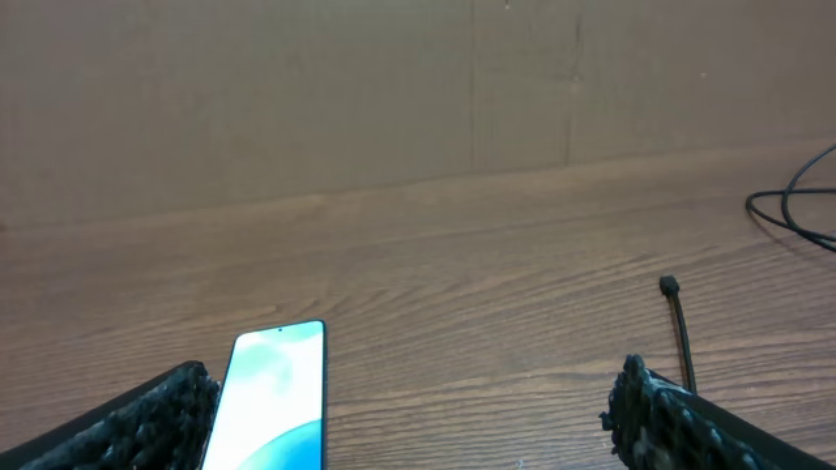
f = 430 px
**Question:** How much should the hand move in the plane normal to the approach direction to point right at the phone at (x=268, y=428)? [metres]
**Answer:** Move 0.10 metres to the left and 0.16 metres down.

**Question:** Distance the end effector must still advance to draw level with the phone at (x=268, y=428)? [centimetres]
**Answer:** 12 centimetres or so.

